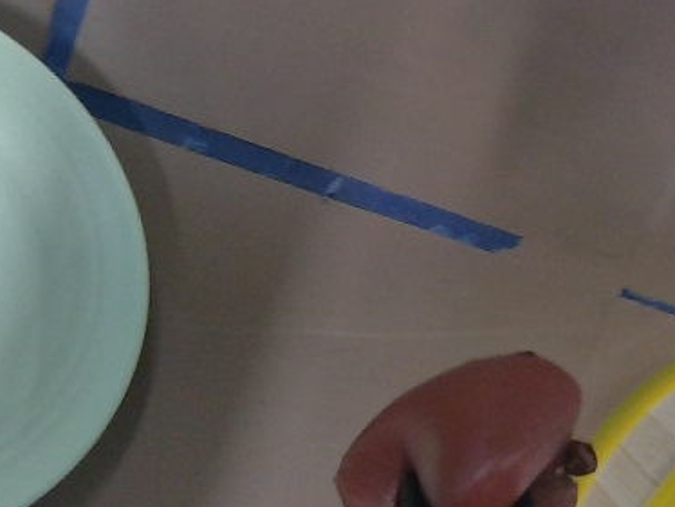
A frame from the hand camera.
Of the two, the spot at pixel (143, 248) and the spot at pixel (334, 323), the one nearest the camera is the spot at pixel (143, 248).
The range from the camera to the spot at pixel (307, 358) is 333mm.
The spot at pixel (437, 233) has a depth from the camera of 327mm.
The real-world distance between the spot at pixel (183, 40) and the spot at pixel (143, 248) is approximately 75mm.
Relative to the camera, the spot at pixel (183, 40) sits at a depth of 297mm.
